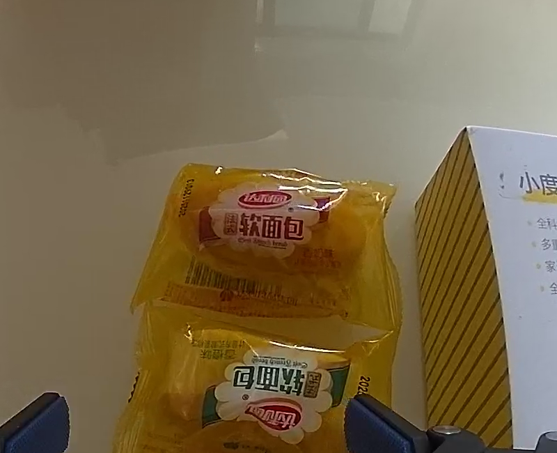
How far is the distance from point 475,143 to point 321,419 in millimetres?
116

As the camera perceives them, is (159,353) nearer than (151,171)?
Yes

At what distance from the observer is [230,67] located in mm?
285

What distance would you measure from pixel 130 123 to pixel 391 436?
0.21 meters

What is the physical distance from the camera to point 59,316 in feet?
0.72

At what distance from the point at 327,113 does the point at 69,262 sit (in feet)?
0.50

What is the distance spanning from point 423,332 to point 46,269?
0.18 m

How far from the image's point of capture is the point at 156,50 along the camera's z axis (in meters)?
0.29

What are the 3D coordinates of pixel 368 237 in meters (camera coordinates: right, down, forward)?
(0.036, 0.004, 0.203)

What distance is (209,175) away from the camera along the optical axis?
0.21 metres

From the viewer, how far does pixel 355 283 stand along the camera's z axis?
202 millimetres

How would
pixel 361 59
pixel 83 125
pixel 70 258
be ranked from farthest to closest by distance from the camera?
pixel 361 59, pixel 83 125, pixel 70 258

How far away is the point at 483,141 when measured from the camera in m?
0.19

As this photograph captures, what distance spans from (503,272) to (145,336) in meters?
0.13

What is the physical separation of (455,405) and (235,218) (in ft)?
0.37

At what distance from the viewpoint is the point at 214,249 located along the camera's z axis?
202 mm

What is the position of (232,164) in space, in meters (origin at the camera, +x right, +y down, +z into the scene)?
(-0.023, -0.031, 0.257)

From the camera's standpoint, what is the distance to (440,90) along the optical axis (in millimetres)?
291

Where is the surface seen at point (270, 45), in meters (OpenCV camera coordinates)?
(-0.003, -0.107, 0.294)

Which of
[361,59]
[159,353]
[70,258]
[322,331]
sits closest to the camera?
[159,353]

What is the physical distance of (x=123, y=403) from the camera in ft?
0.67

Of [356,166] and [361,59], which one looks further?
[361,59]

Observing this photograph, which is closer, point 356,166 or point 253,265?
point 253,265
